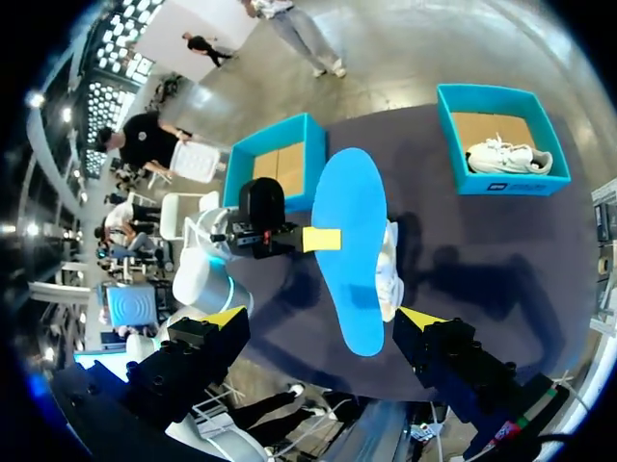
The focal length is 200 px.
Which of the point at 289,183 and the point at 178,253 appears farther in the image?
the point at 178,253

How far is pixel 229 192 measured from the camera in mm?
717

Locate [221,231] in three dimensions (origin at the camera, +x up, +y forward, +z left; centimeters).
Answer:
(0.8, 29.3, 15.9)

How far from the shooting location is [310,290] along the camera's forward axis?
65.5 centimetres

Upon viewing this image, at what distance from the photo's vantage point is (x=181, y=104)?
412.8 cm

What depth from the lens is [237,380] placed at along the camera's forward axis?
1832mm

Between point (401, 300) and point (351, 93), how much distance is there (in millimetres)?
1850

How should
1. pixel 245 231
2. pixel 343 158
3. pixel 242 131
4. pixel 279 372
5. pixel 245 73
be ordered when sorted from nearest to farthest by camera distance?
pixel 343 158
pixel 245 231
pixel 279 372
pixel 242 131
pixel 245 73

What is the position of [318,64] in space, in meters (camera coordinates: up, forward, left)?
(1.826, 1.581, 0.037)

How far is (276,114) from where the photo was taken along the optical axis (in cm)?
197.6

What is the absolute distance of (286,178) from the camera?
2.448 feet

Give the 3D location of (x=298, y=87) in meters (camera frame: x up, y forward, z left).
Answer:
(1.744, 1.883, 0.276)

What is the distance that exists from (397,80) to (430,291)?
184.5cm

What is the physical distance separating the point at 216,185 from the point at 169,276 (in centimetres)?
212.1

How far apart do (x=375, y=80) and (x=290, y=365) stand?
222.1 cm

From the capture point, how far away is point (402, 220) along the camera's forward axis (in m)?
0.54

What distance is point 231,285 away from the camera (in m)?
0.37

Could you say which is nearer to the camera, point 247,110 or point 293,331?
point 293,331

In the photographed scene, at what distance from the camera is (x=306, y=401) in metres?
1.41

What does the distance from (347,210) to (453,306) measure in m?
0.47

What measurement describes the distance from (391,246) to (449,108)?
19.74 inches

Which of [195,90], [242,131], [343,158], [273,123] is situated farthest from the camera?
[195,90]

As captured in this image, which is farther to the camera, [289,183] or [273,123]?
[273,123]
